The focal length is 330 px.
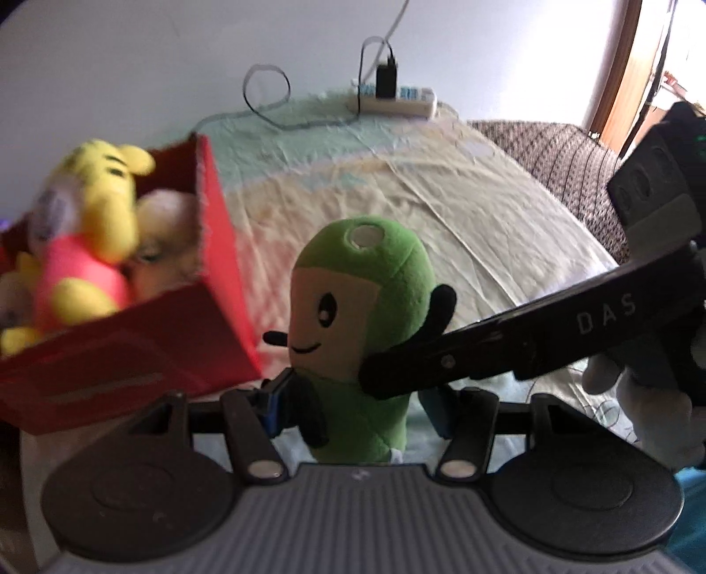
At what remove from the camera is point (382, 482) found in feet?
0.186

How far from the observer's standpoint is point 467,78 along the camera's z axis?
70.4 centimetres

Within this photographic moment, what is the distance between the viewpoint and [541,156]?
739 millimetres

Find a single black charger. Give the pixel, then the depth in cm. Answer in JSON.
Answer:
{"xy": [387, 79], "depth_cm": 48.4}

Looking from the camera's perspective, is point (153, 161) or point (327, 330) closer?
point (327, 330)

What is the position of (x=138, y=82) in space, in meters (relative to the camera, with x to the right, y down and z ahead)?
(-0.432, -0.404, 0.419)

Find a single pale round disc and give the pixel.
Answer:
[365, 236]

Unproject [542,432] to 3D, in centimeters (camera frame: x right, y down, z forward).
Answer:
(4.6, 3.6, 7.0)

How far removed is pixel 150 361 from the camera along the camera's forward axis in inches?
6.94

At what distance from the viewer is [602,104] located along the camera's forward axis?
2.910 ft

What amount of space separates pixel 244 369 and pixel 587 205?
2.567 ft

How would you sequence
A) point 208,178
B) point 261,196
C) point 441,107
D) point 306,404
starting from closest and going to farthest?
point 306,404 → point 208,178 → point 261,196 → point 441,107

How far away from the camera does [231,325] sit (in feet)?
0.610

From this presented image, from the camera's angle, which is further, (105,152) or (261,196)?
(261,196)

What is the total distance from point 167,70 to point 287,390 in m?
0.656

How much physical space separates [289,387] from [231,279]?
0.469 ft

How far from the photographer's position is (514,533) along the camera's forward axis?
0.134 ft

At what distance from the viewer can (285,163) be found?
0.441m

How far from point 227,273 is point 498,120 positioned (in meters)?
0.963
